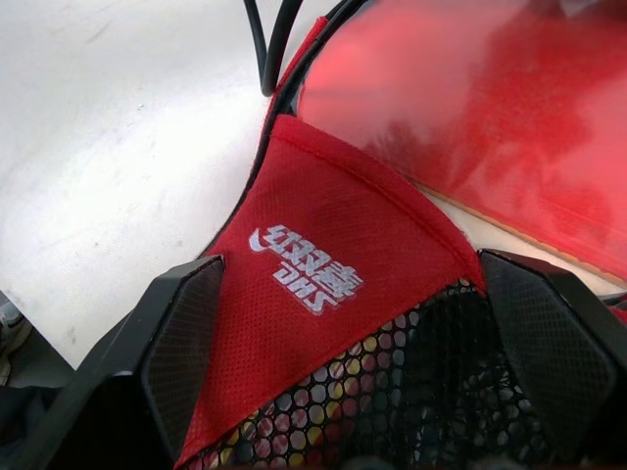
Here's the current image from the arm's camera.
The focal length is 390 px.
**Need depth of the point at (402,199) from the camera.**
10.8cm.

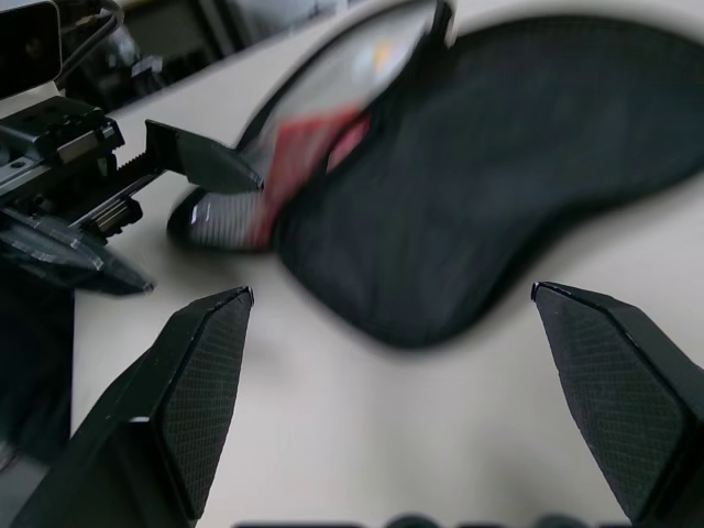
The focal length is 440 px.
**Need depth of the point at (402,188) from the camera.**
23.9cm.

